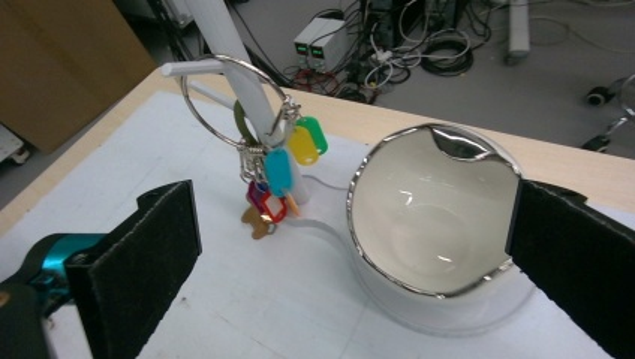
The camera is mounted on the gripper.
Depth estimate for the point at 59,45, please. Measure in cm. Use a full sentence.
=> The distance from the camera to the point at 59,45 is 144.2 centimetres.
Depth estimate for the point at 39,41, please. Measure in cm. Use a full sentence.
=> The distance from the camera to the point at 39,41 is 138.6 centimetres.
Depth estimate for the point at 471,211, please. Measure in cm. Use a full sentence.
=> The distance from the camera to the point at 471,211 is 26.8 centimetres.
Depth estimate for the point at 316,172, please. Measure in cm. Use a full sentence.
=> The distance from the camera to the point at 316,172 is 38.1 centimetres.
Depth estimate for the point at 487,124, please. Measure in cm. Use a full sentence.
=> The distance from the camera to the point at 487,124 is 119.1 centimetres.
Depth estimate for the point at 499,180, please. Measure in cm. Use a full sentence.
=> The distance from the camera to the point at 499,180 is 22.9 centimetres.
